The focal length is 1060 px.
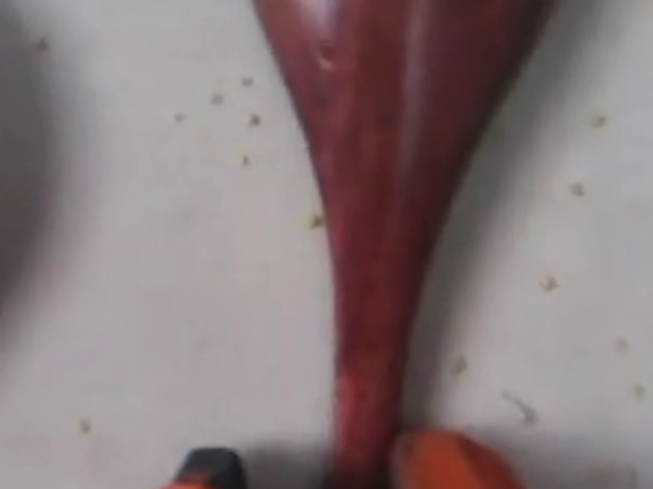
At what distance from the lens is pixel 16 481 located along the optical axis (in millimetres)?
123

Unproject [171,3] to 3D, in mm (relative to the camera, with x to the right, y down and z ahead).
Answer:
(-18, -28, 123)

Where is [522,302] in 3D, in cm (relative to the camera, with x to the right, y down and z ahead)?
(2.3, 0.7, 12.4)

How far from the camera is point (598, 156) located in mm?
124

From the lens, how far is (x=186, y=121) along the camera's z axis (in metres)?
0.123

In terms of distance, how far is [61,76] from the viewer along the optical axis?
0.403ft

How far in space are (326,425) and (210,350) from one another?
0.016m

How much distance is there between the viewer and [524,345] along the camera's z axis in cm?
12.4

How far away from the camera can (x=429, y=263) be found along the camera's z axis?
4.59 inches

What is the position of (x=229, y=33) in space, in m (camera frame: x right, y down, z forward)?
(-0.011, -0.025, 0.123)

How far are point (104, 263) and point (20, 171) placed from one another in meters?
0.014

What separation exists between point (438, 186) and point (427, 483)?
31mm

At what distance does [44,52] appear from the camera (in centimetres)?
12.3

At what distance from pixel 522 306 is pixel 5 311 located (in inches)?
2.37

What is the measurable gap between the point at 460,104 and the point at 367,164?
0.011 meters

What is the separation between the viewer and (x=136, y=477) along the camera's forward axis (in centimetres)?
12.3

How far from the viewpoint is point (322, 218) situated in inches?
4.86

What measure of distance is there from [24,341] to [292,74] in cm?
4.4
